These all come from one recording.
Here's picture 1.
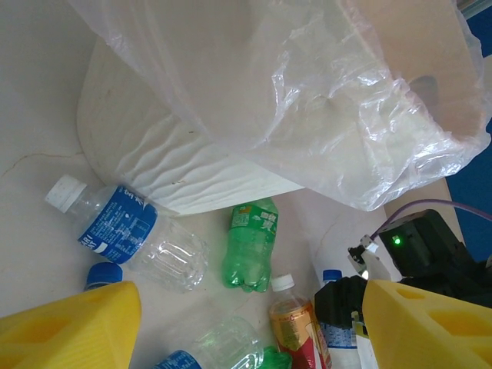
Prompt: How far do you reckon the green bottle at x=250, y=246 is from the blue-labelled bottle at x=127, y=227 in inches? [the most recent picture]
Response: Close to 6.0in.

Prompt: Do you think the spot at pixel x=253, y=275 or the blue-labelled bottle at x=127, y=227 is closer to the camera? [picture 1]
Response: The blue-labelled bottle at x=127, y=227 is closer.

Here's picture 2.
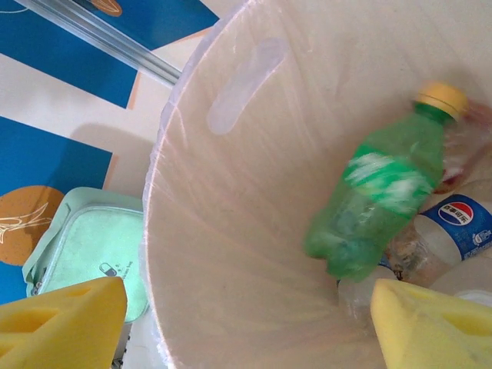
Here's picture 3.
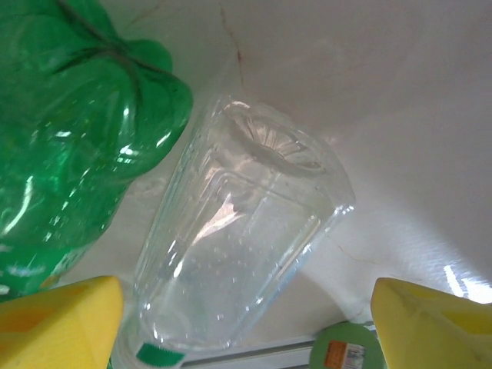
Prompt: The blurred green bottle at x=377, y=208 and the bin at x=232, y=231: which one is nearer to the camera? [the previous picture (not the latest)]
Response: I'd say the blurred green bottle.

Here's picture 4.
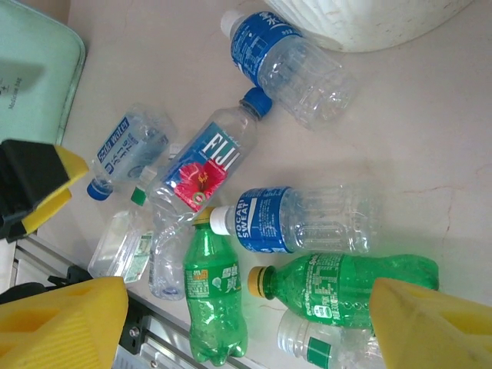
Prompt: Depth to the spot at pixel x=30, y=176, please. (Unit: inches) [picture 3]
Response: The spot at pixel x=30, y=176 sits about 3.4in away.

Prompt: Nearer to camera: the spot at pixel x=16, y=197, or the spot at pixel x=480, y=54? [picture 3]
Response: It's the spot at pixel x=16, y=197.

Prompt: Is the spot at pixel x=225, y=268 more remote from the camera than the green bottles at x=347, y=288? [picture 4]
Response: Yes

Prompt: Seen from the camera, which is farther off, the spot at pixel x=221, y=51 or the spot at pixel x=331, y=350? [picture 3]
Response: The spot at pixel x=331, y=350, I'd say.

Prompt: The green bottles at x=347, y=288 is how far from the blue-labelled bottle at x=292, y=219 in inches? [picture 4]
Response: Looks like 2.7in.

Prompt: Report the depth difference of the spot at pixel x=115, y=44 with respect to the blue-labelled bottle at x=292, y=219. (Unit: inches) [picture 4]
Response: 9.3in, approximately.

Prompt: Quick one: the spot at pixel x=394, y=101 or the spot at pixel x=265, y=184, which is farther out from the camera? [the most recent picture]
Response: I'd go with the spot at pixel x=265, y=184.

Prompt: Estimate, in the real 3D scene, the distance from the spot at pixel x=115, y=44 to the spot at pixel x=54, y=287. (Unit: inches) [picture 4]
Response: The distance is about 15.6in.

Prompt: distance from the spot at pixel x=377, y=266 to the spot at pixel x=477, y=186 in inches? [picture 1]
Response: Just about 14.8in.

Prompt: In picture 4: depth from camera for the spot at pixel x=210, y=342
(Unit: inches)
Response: Around 11.9in.

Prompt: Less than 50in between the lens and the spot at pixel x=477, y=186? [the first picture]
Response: Yes

